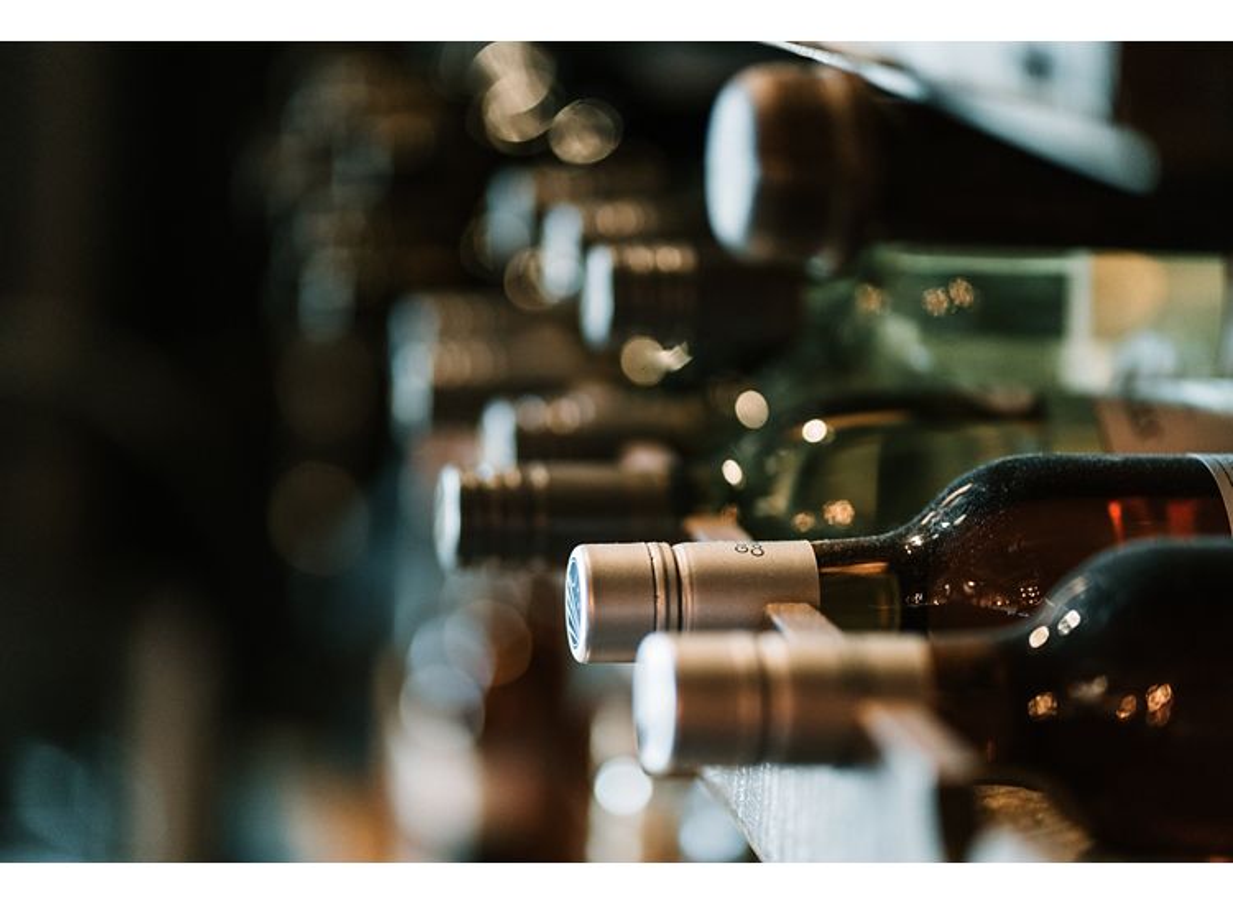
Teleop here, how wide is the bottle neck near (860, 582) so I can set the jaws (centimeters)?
Close to 2.5cm.
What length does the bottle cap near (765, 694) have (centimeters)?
5.8cm or so.
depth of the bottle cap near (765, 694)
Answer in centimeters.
The camera is 45.3cm from the bottle cap near (765, 694).
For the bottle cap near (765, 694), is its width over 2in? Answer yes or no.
no
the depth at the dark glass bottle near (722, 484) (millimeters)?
That's 728mm.
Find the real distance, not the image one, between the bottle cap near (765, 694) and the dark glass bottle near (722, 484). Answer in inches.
Close to 10.9in.
